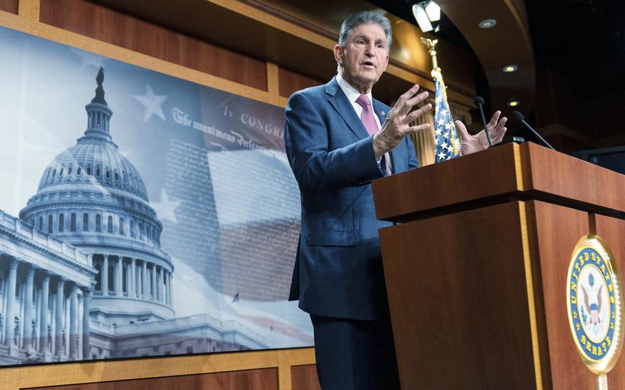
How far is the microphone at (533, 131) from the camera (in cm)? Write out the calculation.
Edge pixels: (515, 110), (552, 150)
Real size across the line of sight ≈ 13.0 cm
Size in the image = sqrt((552 - 515)^2 + (150 - 110)^2) = 54 px
Focal length ≈ 590 px
Depth = focal length * real size / size in the image = 590 * 13.0 / 54 = 142.0 cm
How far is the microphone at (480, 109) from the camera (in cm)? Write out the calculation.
Edge pixels: (477, 95), (493, 145)
Real size across the line of sight ≈ 13.2 cm
Size in the image = sqrt((493 - 477)^2 + (145 - 95)^2) = 52 px
Depth = focal length * real size / size in the image = 590 * 13.2 / 52 = 149.8 cm
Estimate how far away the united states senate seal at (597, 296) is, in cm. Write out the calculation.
Edge pixels: (594, 235), (593, 372)
Real size across the line of sight ≈ 26.2 cm
Size in the image = sqrt((594 - 593)^2 + (372 - 235)^2) = 137 px
Depth = focal length * real size / size in the image = 590 * 26.2 / 137 = 112.8 cm
